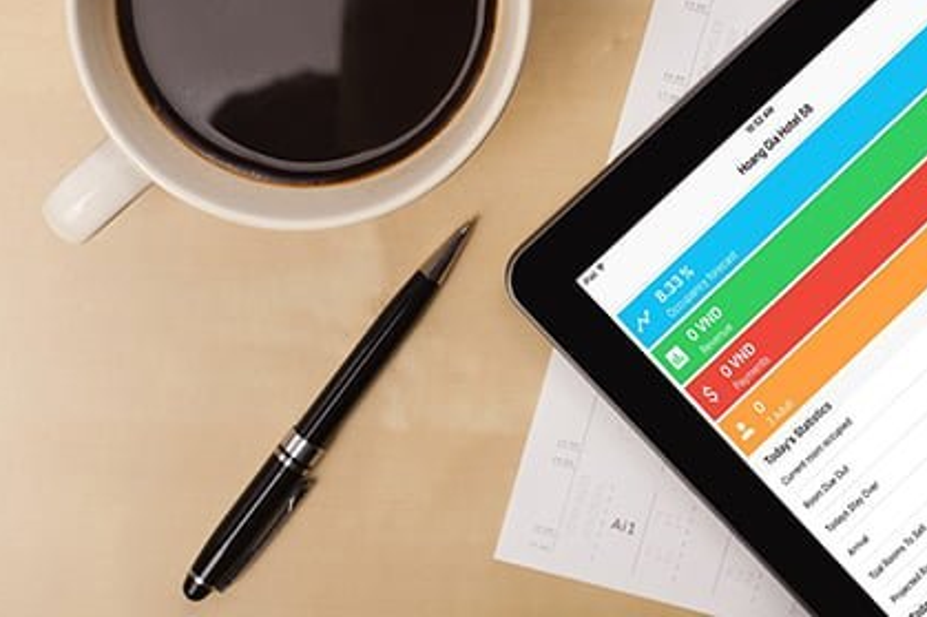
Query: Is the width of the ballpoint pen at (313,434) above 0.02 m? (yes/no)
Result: No
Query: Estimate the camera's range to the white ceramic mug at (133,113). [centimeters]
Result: I'd estimate 55.7 cm.
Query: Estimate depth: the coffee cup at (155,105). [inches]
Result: The camera is 22.5 in from the coffee cup at (155,105).
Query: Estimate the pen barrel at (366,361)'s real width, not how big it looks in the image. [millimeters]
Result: I'd say 9 mm.
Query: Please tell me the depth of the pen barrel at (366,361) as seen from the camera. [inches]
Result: I'd estimate 24.4 in.
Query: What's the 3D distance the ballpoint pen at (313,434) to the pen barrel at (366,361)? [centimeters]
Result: They're about 2.5 cm apart.
